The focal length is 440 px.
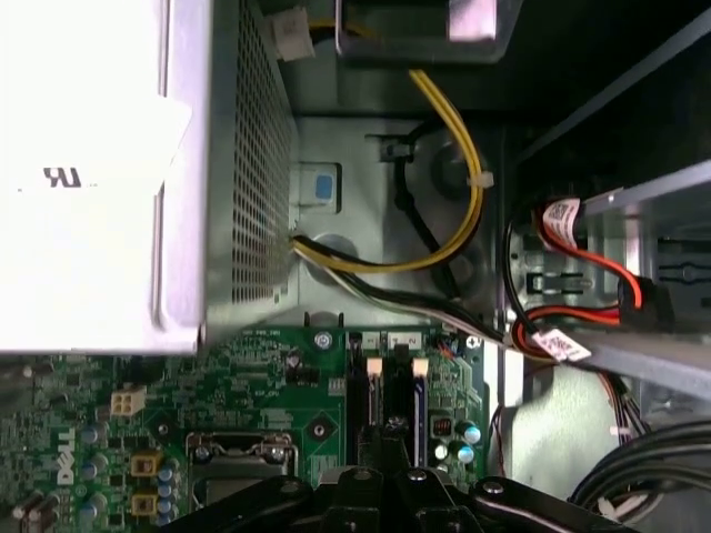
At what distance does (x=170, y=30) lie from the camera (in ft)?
0.243

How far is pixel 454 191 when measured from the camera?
0.751 feet

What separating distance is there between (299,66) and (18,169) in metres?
0.121

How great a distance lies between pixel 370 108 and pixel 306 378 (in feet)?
0.447

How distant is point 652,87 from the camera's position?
0.406 ft

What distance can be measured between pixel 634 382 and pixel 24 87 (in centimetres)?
21.6

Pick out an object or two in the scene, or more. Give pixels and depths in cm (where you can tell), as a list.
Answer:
- red cable (596, 312)
- white printed logo (64, 472): 20.9 cm
- green motherboard (279, 384): 21.3 cm

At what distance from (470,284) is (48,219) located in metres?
0.191

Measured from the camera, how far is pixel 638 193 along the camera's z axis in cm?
13.1

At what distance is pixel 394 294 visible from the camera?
0.697ft

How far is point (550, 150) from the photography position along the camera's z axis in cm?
18.6

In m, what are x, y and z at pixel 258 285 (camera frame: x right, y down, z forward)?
(-0.026, 0.004, 0.120)

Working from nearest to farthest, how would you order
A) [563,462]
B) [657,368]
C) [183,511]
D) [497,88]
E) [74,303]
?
[74,303] < [657,368] < [497,88] < [183,511] < [563,462]

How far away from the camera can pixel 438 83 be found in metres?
0.184

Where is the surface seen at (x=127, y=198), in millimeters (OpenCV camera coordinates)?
(-38, -12, 73)

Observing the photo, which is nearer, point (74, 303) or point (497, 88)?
point (74, 303)

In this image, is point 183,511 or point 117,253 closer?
point 117,253

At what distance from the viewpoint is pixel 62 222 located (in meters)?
0.073
